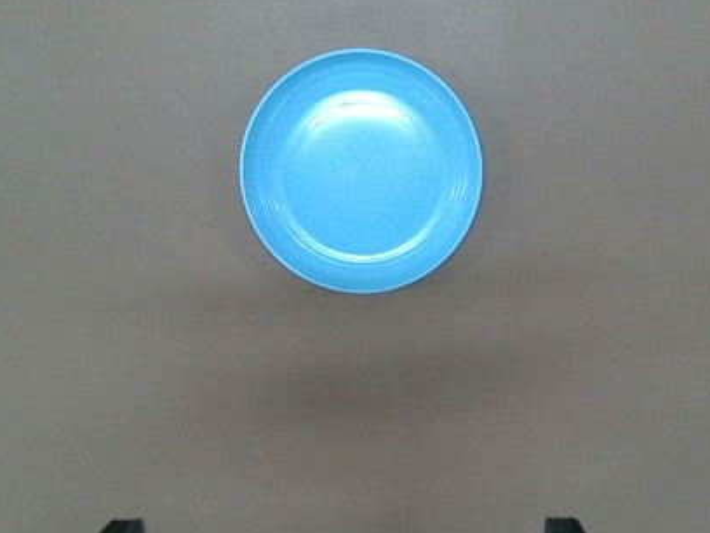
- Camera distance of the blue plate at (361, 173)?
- 56.8 cm from the camera.
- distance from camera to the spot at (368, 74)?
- Approximately 54.9 cm.
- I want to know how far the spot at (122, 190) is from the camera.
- The spot at (122, 190) sits about 58.4 cm away.
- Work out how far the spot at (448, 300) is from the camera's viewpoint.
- It's 59.4 cm away.
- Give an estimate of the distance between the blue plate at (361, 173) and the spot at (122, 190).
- Around 20.3 cm.
